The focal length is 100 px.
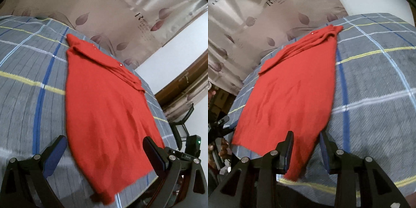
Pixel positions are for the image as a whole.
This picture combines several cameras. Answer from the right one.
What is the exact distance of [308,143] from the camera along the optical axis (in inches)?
4.79

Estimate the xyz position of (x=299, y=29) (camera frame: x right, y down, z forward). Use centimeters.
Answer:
(-6.0, -43.8, 45.0)

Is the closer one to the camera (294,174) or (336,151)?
(336,151)

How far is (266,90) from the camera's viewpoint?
27.7 cm

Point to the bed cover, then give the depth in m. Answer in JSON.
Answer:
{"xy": [386, 96], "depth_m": 0.103}

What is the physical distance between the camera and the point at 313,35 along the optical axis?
1.034 ft

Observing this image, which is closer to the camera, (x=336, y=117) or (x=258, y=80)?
(x=336, y=117)

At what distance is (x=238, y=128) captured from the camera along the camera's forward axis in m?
0.267

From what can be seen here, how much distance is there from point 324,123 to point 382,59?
0.522 feet

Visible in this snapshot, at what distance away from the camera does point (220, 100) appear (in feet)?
2.706

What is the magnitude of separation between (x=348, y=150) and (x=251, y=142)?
212 millimetres

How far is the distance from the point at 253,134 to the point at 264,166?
0.179 metres

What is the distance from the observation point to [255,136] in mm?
190

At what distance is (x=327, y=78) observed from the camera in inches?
6.76

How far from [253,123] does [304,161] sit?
186 mm

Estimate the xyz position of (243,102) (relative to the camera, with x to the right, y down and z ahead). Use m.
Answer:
(-0.345, -0.013, 0.410)

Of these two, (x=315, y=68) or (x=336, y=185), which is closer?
(x=336, y=185)

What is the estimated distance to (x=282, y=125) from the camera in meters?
0.165
